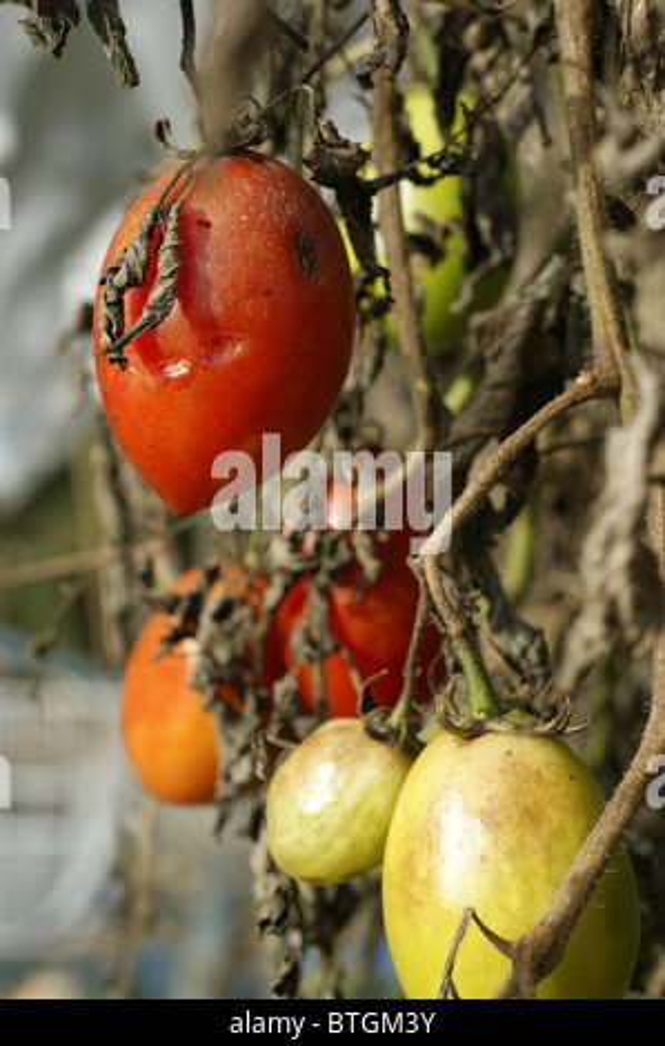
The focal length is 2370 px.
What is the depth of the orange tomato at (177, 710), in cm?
60.7
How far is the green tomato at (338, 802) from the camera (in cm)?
45.7
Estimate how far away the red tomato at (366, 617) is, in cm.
54.3
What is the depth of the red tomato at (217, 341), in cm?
43.7
